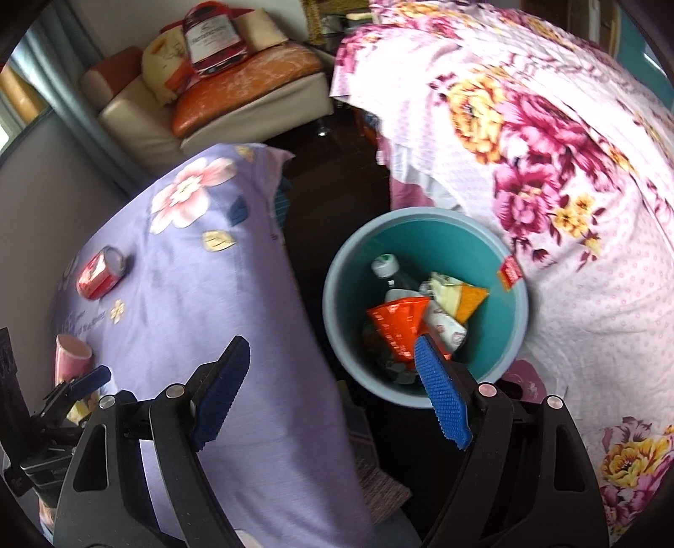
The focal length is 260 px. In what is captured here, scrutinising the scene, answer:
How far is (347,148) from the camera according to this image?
1.063m

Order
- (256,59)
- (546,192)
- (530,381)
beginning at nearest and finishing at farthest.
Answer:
(546,192), (530,381), (256,59)

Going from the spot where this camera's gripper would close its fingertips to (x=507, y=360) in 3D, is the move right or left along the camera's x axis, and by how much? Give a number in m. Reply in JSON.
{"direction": "right", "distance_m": 0.181}

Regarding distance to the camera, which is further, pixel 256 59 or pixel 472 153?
pixel 256 59

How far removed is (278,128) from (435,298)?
94.8cm

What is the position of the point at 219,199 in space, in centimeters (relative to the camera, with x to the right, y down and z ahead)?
(-15.1, -9.8, 31.5)

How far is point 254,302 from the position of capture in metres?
0.246

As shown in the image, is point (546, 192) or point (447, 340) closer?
point (546, 192)

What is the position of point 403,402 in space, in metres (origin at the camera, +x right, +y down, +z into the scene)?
(0.069, 0.127, 0.224)

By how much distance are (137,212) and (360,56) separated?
0.537 metres

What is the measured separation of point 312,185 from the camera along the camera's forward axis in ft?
3.330

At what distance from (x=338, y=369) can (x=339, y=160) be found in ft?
3.172

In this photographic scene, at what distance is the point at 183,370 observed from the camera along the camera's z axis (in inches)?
8.94

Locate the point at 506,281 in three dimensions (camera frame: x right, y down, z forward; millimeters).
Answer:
(214, 12, 268)

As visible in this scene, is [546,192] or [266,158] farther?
[266,158]

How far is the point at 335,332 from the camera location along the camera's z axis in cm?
26.9

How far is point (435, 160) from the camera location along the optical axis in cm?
37.3

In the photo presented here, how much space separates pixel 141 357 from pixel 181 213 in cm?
20.6

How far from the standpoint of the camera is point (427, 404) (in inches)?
8.57

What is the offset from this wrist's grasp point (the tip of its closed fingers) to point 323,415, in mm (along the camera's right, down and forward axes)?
(-10, 93, 80)

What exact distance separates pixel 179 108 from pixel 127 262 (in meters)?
0.902

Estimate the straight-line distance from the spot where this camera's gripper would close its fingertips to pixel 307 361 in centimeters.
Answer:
12.2

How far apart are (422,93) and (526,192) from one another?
0.213 metres

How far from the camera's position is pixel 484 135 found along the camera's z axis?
250mm

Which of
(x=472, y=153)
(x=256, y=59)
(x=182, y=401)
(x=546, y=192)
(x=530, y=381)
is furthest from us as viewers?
(x=256, y=59)

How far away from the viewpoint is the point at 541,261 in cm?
22.2

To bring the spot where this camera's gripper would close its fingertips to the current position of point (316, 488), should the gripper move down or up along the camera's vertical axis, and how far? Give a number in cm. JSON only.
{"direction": "down", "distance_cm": 14.4}
